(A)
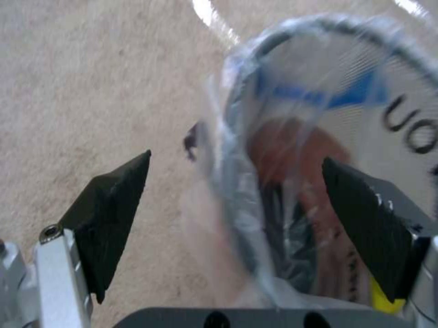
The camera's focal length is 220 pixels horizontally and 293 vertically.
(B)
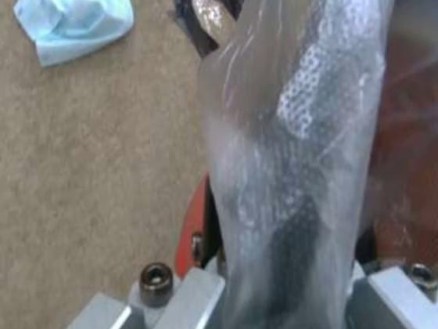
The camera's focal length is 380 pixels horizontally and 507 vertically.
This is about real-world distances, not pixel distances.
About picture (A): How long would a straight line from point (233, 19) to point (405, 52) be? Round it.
45cm

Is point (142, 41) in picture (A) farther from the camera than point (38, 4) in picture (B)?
yep

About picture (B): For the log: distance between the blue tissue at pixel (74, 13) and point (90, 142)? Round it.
10cm

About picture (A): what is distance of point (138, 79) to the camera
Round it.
48cm

